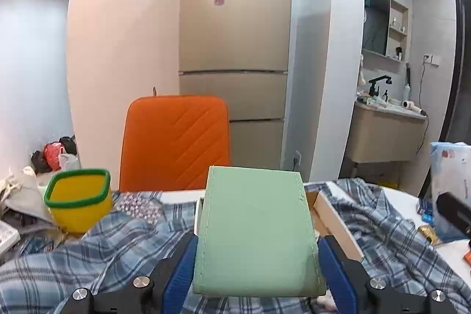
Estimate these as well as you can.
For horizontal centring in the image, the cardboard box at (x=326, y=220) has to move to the left.
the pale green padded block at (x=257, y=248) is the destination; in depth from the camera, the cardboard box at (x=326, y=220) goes closer
